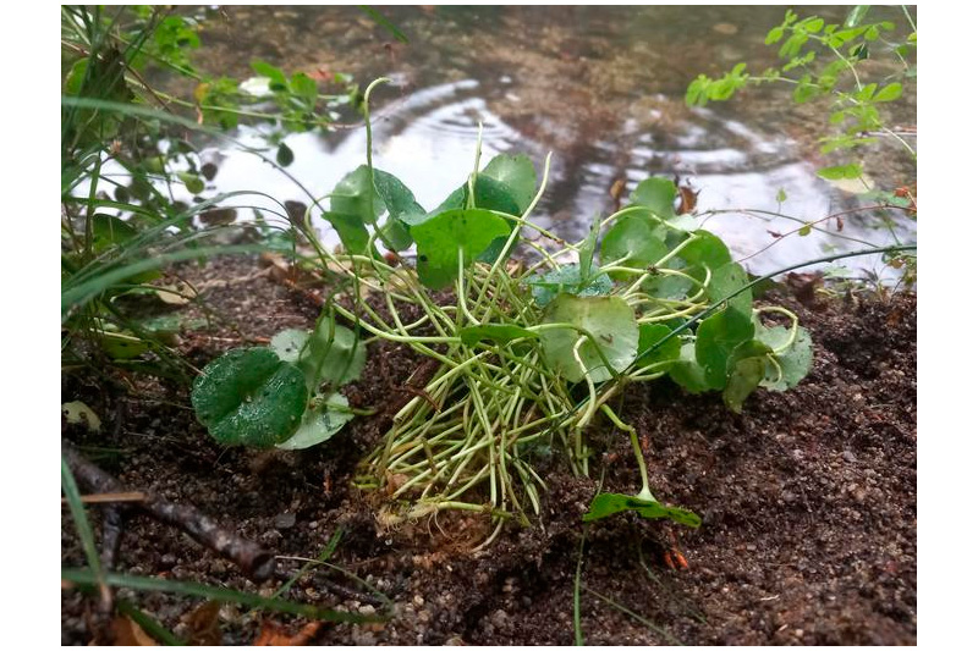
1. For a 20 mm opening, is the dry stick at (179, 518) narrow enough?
Yes.
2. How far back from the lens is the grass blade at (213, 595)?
Somewhere near 33.9 cm.
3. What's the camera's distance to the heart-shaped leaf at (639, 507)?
That's 41.9 cm.
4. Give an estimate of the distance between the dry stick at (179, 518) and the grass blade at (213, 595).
Close to 4.7 cm.
